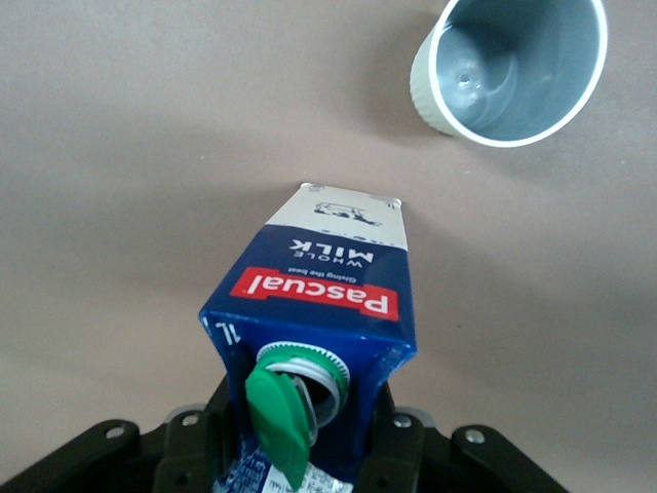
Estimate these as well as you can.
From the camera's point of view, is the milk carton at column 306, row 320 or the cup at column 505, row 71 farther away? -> That would be the cup.
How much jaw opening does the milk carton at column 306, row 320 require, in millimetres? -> 62mm or so.
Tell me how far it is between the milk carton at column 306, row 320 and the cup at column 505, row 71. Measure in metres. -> ~0.244m
